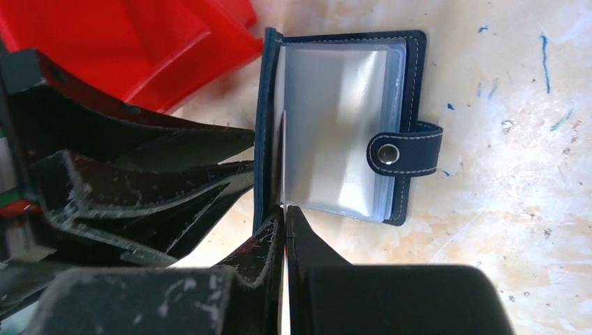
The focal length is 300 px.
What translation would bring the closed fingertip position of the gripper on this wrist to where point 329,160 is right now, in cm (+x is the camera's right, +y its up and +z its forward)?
(2.3, 2.6, 2.8)

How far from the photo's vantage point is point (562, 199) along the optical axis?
0.14m

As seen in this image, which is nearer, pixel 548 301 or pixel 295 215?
pixel 295 215

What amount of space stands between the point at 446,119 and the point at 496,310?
0.14 m

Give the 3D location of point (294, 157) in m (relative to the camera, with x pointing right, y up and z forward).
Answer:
(-0.001, 0.007, 0.183)

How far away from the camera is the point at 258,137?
0.483ft

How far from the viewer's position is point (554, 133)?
0.434 ft

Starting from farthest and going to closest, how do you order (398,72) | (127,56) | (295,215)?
(127,56), (398,72), (295,215)

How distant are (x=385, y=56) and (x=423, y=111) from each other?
0.03 metres

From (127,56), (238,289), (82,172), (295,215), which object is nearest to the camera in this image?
(238,289)

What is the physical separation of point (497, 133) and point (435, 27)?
58 millimetres

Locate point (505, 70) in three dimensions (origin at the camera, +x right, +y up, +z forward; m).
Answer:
(0.093, 0.044, 0.133)

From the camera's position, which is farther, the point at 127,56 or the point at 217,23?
the point at 127,56

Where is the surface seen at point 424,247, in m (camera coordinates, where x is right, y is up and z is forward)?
(0.075, -0.045, 0.175)

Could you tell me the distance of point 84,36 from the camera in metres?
0.19

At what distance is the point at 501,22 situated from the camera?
12.9 centimetres

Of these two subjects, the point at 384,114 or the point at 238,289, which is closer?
the point at 238,289

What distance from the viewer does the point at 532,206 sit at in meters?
0.14

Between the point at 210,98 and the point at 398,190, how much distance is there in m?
0.14

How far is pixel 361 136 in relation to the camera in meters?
0.17

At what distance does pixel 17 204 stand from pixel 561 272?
0.730ft

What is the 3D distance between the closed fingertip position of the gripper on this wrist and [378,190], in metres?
0.06

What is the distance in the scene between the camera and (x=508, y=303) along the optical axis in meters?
0.16

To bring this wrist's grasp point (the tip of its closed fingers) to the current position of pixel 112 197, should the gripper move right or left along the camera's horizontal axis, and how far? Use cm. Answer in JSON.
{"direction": "left", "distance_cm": 5.6}

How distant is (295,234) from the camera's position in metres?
0.10

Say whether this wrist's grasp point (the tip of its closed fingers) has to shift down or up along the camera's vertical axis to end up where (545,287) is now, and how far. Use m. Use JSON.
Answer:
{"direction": "down", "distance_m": 0.040}

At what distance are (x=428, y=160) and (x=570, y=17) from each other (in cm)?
7.7
